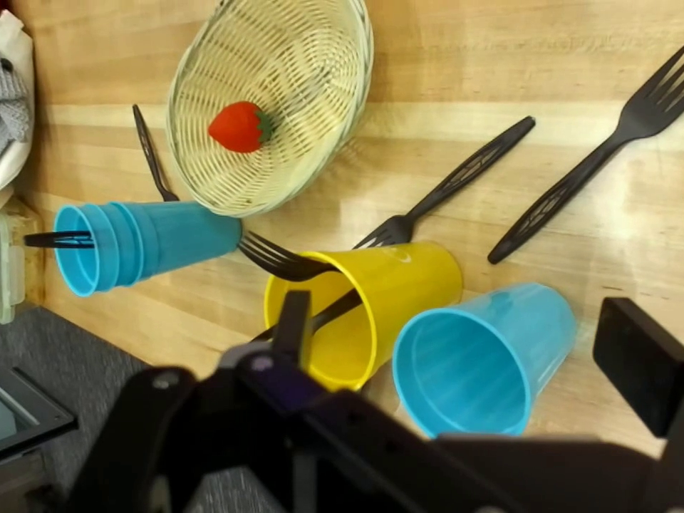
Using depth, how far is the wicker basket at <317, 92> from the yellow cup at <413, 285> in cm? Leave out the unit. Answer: 20.0
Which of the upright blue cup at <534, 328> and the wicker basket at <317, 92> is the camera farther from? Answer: wicker basket
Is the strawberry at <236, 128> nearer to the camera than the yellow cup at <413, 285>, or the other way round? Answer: yellow cup
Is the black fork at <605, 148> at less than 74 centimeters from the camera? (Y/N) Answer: Y
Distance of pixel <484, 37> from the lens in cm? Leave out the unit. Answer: 33.9
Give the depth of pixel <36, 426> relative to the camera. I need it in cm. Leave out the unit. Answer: 343.3
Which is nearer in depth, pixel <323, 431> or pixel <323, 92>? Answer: pixel <323, 431>
